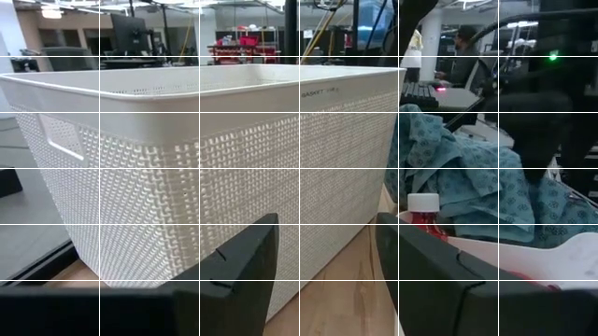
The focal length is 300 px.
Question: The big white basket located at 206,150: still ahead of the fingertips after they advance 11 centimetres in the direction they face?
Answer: Nope

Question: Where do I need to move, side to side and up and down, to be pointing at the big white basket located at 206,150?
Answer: Move 6.5 centimetres to the left and 0.8 centimetres up.

